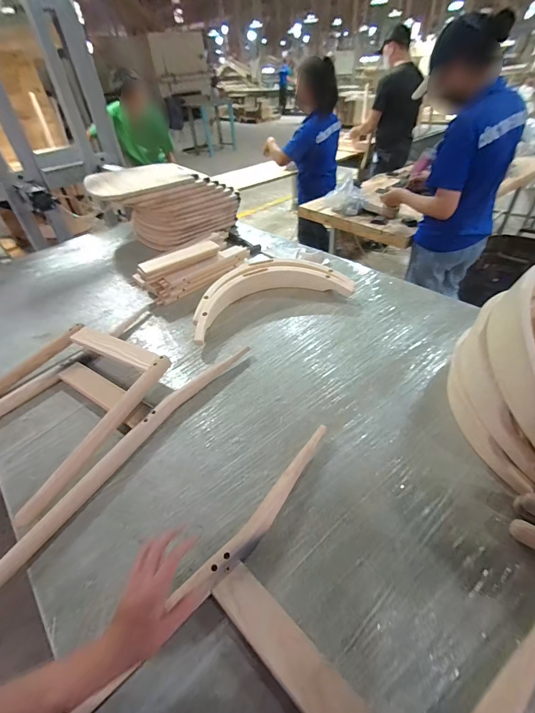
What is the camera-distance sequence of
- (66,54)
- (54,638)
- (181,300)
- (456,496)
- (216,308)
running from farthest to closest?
1. (66,54)
2. (181,300)
3. (216,308)
4. (456,496)
5. (54,638)

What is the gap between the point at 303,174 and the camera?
211.7 centimetres

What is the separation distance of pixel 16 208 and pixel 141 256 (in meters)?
1.011

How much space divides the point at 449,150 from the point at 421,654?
4.582ft

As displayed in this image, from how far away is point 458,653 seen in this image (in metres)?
0.433

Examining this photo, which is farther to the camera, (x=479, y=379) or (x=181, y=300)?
(x=181, y=300)

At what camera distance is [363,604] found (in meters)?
0.486

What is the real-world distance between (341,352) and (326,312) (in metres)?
0.195

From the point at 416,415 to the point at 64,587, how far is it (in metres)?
0.723

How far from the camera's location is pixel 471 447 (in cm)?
64.9

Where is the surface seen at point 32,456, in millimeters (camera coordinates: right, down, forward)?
(-525, 224, 729)

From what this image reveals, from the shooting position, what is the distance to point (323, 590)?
0.500 m

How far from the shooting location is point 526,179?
196.9cm

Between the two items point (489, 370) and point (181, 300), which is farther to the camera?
point (181, 300)

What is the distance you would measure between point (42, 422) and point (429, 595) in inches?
33.59

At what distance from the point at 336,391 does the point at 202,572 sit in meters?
0.469

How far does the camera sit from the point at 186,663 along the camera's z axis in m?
0.448

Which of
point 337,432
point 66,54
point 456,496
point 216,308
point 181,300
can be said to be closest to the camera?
point 456,496

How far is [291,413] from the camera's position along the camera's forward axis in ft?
2.492

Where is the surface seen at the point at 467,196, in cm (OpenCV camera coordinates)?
(74.8, -59.7, 121.7)

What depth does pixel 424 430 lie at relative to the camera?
69.3 centimetres

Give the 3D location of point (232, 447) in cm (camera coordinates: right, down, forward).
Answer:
(-7.4, 19.4, 69.9)

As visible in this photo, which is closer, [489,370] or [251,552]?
[251,552]
